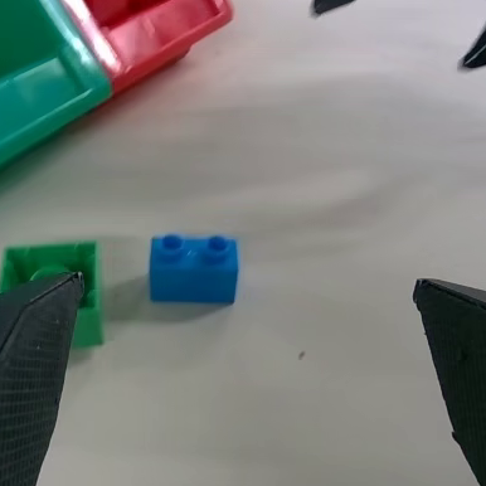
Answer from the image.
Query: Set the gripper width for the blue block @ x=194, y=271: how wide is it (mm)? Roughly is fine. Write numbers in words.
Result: Thirty millimetres.
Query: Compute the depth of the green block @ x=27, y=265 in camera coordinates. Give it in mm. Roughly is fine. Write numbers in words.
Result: One hundred sixty-seven millimetres.
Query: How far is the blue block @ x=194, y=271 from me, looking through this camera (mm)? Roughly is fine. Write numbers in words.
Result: One hundred seventy-one millimetres.
